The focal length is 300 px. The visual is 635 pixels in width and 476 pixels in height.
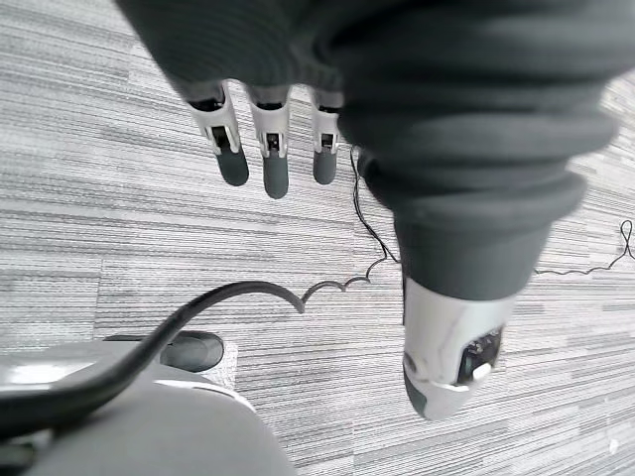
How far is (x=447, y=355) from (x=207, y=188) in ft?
1.959

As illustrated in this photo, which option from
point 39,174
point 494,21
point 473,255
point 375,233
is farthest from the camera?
point 375,233

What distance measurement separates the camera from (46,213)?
0.502 metres

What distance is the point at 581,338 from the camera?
1.015 meters

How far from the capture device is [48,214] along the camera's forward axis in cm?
50.3

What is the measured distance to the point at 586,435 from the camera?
0.966 metres

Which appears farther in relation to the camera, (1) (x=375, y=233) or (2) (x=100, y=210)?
(1) (x=375, y=233)

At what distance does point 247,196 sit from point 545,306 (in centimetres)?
97.6

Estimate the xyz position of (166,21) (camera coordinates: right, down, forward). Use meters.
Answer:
(-0.033, -0.046, 0.062)

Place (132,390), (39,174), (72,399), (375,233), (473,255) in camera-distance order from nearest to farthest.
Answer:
1. (473,255)
2. (72,399)
3. (132,390)
4. (39,174)
5. (375,233)

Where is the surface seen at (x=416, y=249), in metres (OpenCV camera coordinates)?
(0.022, 0.001, 0.070)

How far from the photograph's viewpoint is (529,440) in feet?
2.829

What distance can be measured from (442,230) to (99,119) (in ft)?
2.240

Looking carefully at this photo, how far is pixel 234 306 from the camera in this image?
0.592 meters

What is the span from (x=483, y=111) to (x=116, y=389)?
160 millimetres

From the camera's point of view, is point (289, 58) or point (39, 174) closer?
point (289, 58)

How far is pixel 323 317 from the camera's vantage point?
0.662 metres

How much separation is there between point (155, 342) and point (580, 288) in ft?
4.380

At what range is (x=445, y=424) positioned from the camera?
75.9 cm

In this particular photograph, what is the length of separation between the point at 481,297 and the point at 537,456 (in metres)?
1.154

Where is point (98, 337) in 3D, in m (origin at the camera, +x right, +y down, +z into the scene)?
(-0.392, 0.158, 0.521)

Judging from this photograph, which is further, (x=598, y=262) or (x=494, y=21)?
(x=598, y=262)

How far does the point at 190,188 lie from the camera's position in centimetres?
58.6
